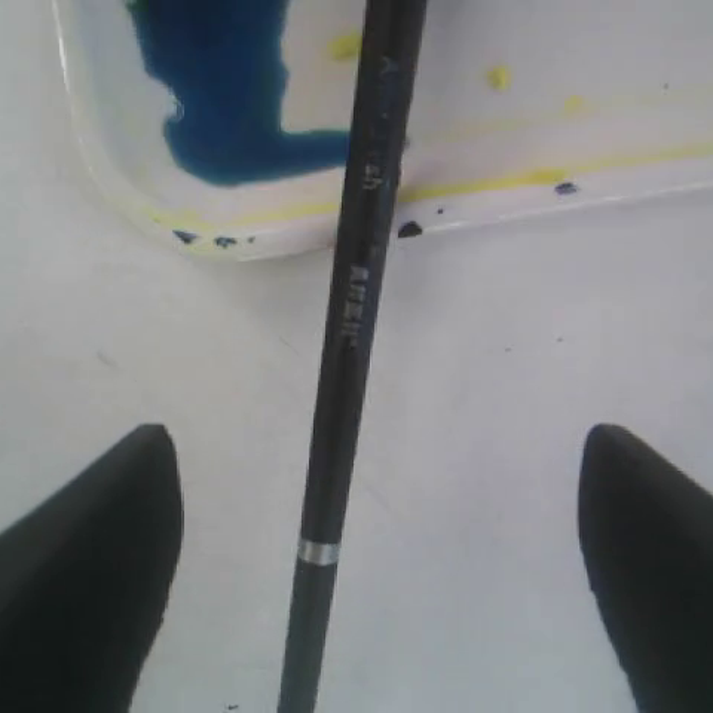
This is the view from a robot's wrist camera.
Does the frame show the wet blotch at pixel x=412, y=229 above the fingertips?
Yes
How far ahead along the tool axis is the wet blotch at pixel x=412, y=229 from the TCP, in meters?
0.070 m
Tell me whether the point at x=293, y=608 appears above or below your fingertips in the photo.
Below
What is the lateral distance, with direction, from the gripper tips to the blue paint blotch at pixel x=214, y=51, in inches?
Left: 1.4 in
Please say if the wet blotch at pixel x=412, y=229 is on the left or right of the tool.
Right
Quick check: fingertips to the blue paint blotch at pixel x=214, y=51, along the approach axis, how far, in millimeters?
78 mm
